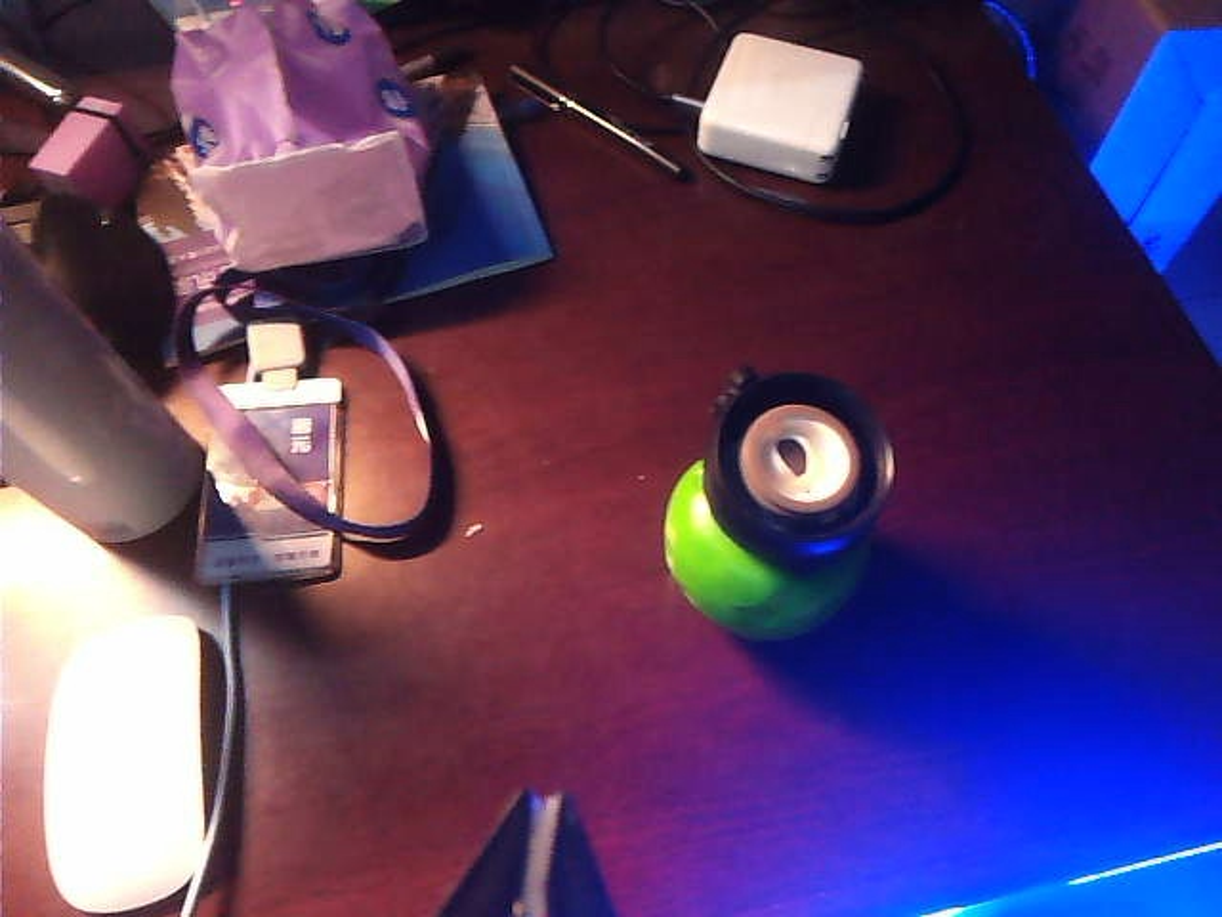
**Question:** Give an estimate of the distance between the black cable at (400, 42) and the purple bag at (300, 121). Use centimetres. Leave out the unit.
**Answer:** 20.6

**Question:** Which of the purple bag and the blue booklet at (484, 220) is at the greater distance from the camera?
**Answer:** blue booklet

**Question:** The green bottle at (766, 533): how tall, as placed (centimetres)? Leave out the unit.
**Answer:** 11.6

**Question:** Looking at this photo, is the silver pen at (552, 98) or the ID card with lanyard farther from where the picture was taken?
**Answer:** silver pen

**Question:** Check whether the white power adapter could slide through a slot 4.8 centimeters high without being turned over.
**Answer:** Yes

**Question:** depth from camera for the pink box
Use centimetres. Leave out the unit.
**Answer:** 47.1

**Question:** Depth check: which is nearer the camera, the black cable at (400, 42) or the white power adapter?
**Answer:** white power adapter

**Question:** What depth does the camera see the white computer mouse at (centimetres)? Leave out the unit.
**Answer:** 33.8

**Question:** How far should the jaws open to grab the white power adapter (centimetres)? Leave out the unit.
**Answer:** 7.9

